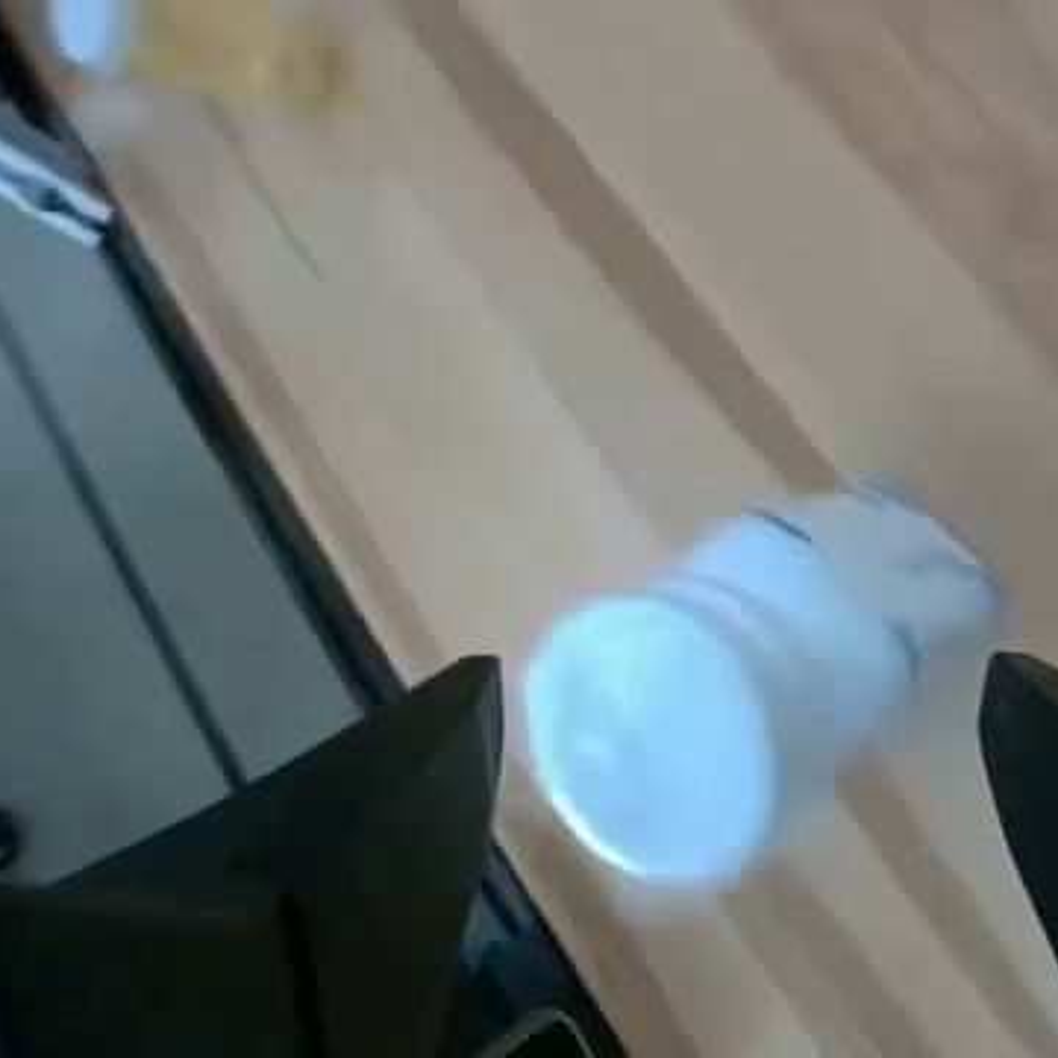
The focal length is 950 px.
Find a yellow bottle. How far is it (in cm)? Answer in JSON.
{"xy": [245, 48], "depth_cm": 23.9}
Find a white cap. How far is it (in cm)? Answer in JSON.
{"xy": [642, 692], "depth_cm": 12.1}
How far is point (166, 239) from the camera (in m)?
0.312
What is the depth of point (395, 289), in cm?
25.4
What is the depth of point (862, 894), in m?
0.199
